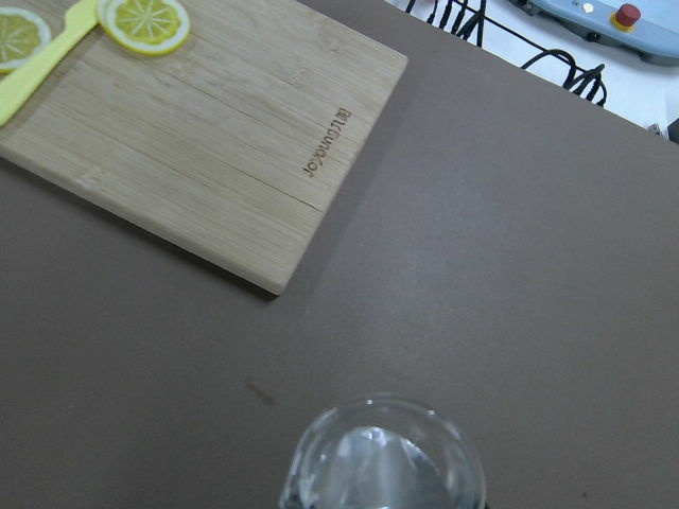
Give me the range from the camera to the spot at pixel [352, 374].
31.7 centimeters
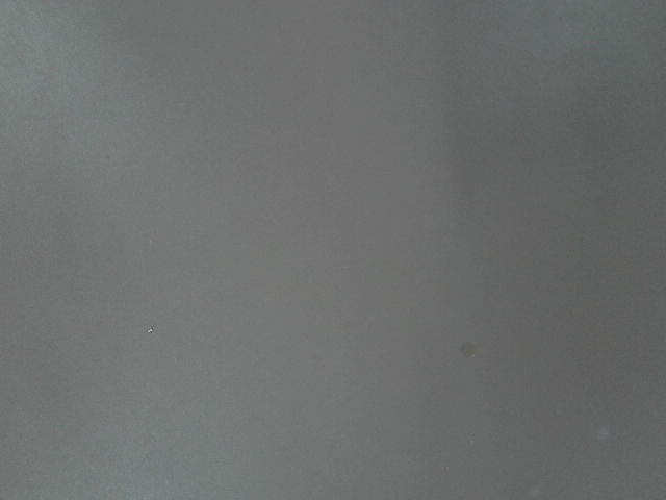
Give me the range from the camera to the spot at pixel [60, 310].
34.8 centimeters
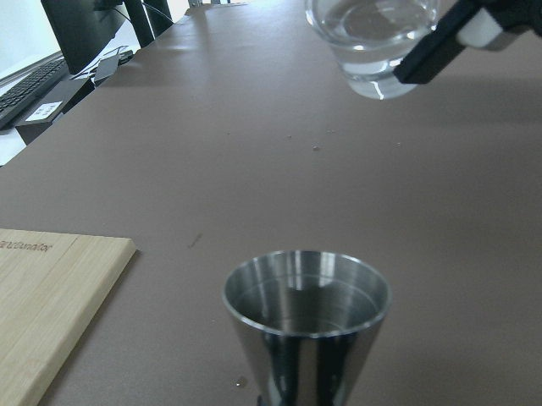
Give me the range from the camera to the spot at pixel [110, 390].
30.1 centimeters
